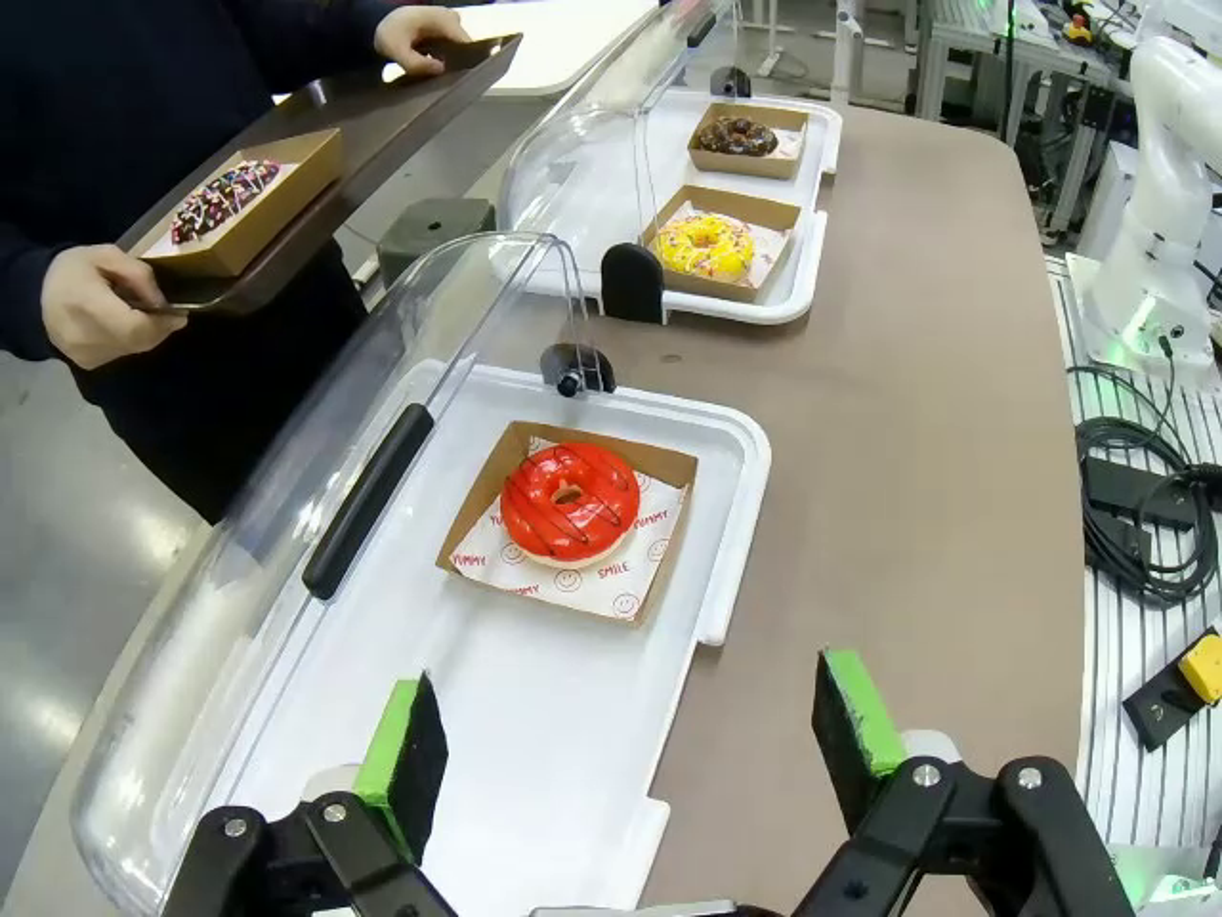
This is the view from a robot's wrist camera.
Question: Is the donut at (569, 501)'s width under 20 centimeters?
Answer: yes

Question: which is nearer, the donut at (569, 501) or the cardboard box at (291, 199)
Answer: The cardboard box, it seems.

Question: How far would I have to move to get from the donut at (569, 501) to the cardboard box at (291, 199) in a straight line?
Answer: Roughly 27.4 centimeters.

